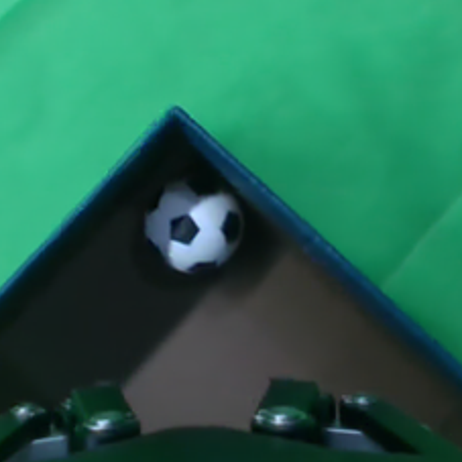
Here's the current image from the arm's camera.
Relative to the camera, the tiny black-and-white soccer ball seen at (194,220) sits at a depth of 31 centimetres.
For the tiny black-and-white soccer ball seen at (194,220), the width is 3 centimetres.
